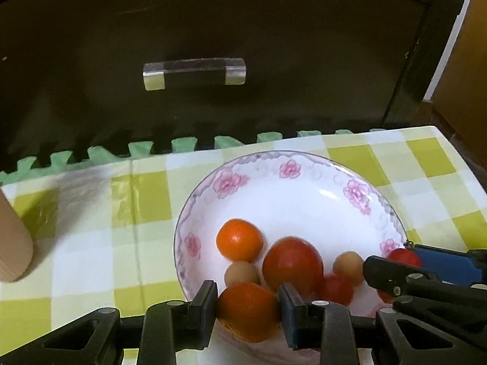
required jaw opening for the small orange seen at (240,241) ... 0.03 meters.
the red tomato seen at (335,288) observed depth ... 0.21 meters.
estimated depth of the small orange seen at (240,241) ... 0.22 meters.
